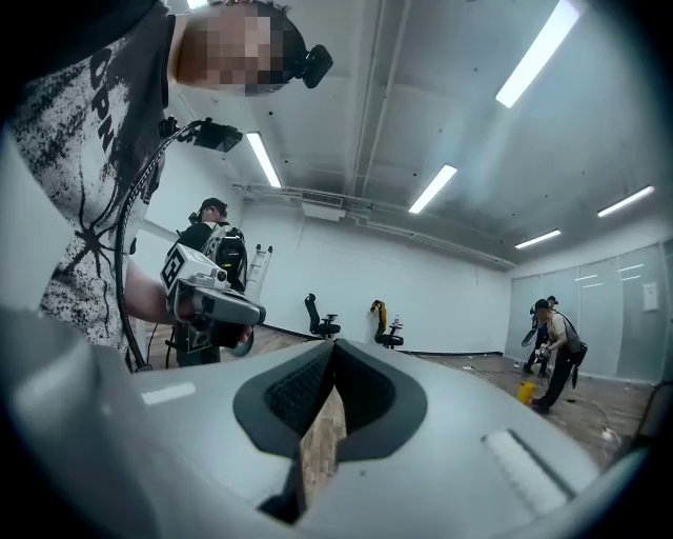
Looking through the camera, the spot at pixel (284, 307) is about three hundred seventy-two centimetres away.
Looking through the camera, the spot at pixel (405, 248) is about four hundred nine centimetres away.
Looking through the camera, the spot at pixel (282, 237) is about four hundred twenty centimetres away.
Looking through the camera, the spot at pixel (320, 300) is about three hundred seventy-seven centimetres away.
Looking through the camera, the spot at pixel (448, 338) is about three hundred forty-three centimetres away.
